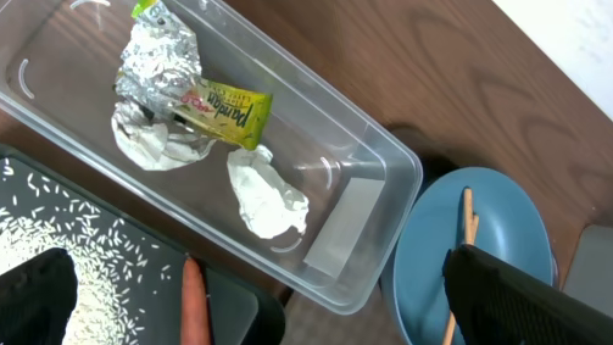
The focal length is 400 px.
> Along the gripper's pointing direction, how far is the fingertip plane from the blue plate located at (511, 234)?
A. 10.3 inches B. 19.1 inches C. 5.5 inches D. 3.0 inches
A.
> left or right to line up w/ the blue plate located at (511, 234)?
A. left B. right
B.
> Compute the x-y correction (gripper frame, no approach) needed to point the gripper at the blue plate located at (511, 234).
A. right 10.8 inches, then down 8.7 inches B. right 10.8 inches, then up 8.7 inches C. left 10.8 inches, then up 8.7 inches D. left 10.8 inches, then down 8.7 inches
A.
